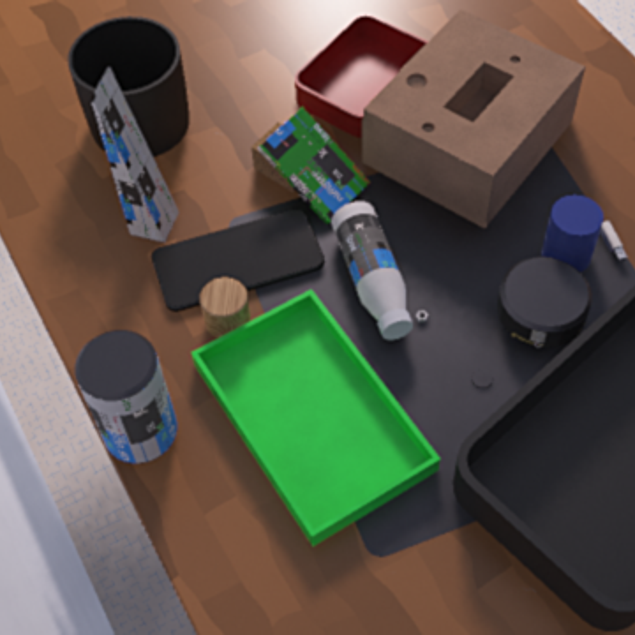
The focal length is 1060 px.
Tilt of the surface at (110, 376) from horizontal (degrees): 0
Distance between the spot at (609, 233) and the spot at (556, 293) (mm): 111
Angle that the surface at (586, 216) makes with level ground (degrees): 0
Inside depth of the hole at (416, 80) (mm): 6
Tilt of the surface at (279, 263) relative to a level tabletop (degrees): 0
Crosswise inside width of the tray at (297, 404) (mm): 120
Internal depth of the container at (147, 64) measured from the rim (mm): 93
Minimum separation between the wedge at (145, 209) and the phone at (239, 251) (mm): 10
